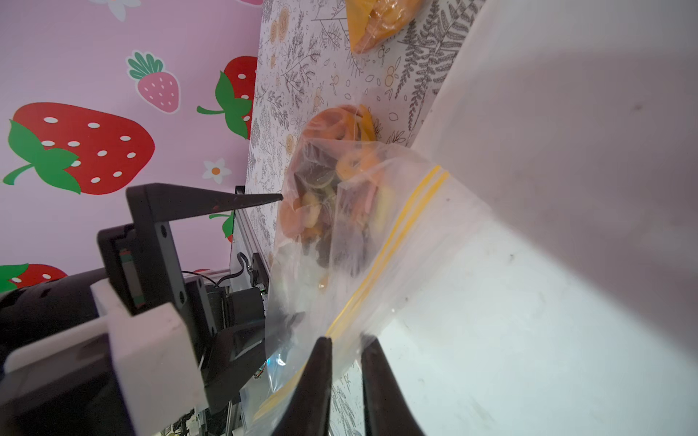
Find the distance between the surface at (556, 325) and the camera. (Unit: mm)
109 mm
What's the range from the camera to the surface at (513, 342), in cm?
12.4 cm
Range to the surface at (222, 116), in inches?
21.0 in
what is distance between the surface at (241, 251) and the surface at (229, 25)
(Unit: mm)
443 mm
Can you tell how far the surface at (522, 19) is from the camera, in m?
0.115 m
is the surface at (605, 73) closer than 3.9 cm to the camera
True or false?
false
